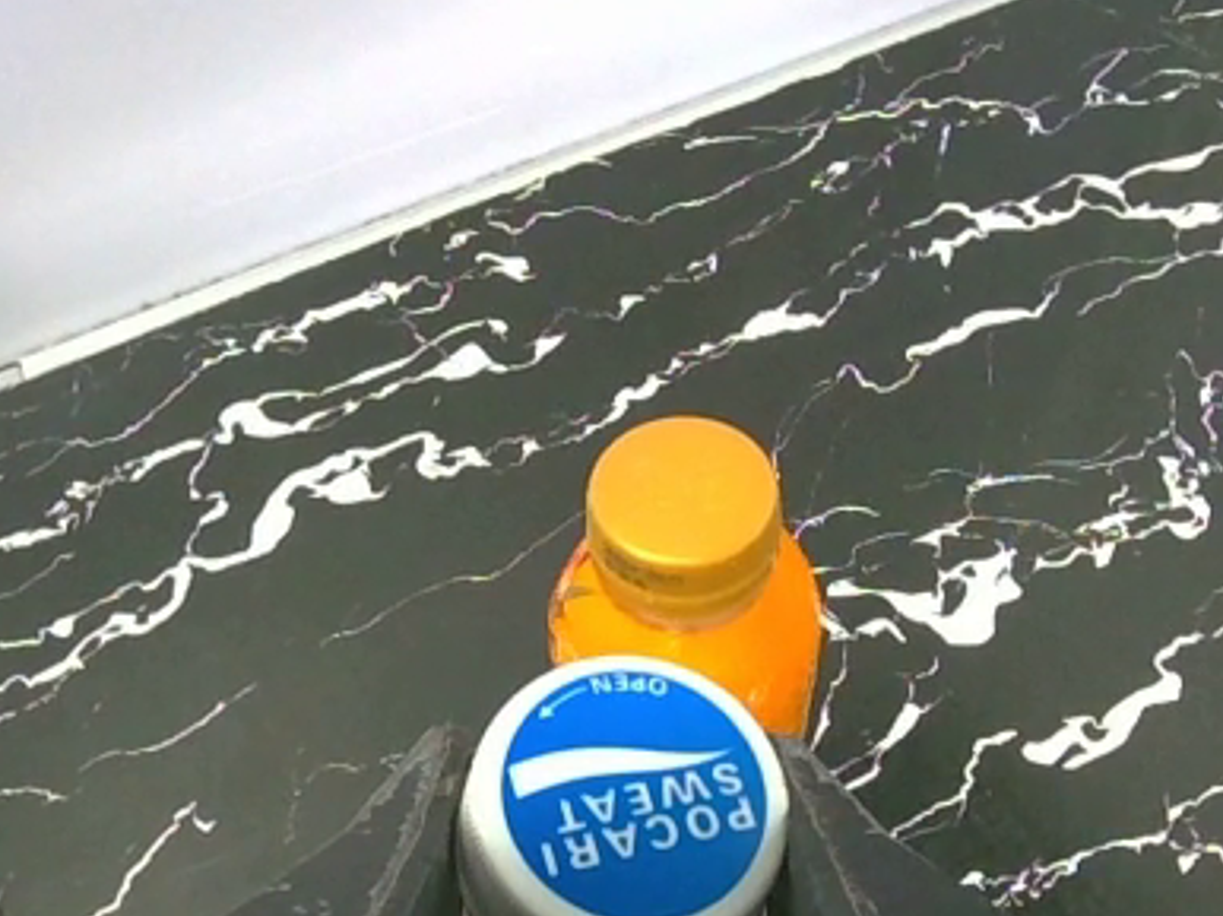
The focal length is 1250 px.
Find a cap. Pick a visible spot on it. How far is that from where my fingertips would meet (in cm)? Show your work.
Where the fingertips would meet: pixel (622, 774), depth ≈ 14.9 cm
Cap: pixel (619, 844), depth ≈ 11.0 cm
Forward = object depth - fingertip depth = 11.0 - 14.9 = -3.9 cm
Right of the fingertips ≈ 0.0 cm
Down from the fingertips ≈ 0.1 cm
Straight-line distance = sqrt(forward^2 + right^2 + down^2) = sqrt((-3.9)^2 + 0.0^2 + 0.1^2) = 3.9 cm
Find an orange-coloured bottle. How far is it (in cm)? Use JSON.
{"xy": [692, 575], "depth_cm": 24.4}
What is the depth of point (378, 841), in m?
0.11
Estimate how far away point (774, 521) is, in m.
0.25
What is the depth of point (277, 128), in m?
0.48
